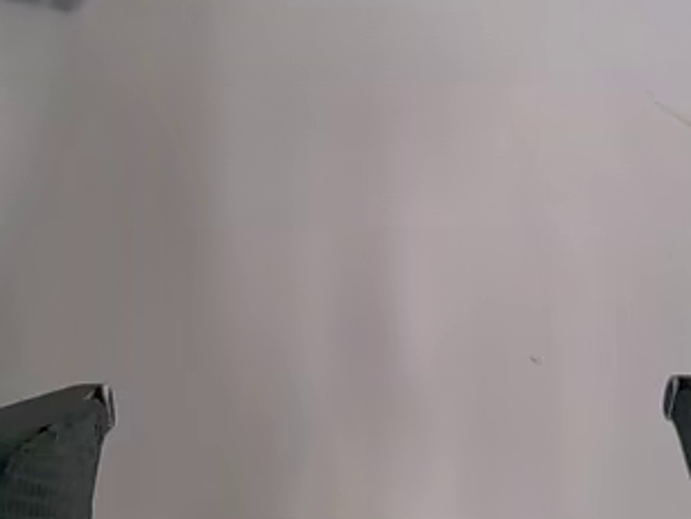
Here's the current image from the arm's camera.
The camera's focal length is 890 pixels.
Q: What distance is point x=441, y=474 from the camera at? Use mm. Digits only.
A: 206
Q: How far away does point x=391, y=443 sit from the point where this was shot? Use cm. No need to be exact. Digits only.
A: 21
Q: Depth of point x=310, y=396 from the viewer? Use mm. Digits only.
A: 214
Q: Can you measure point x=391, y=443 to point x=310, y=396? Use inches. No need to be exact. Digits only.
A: 1
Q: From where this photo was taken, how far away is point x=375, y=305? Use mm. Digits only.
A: 234
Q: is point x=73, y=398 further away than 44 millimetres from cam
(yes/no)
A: yes
